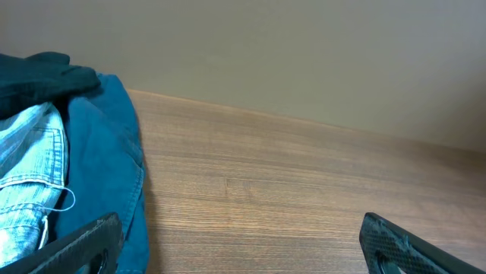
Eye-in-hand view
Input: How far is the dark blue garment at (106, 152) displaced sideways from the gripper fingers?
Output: Left: 0.158 m.
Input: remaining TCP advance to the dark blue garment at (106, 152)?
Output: 0.176 m.
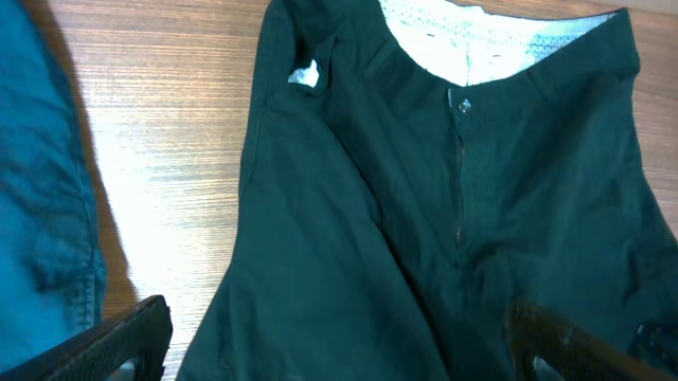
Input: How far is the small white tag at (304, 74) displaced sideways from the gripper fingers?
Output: Left: 0.032 m.
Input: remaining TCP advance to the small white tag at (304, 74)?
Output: 0.263 m.
